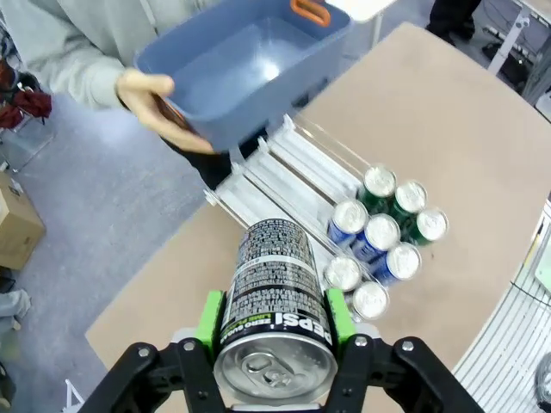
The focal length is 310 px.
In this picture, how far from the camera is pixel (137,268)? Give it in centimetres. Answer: 149.8cm
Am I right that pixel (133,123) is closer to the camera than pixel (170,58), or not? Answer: no
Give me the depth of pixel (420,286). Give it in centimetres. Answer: 52.9cm
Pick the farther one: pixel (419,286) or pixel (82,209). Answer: pixel (82,209)
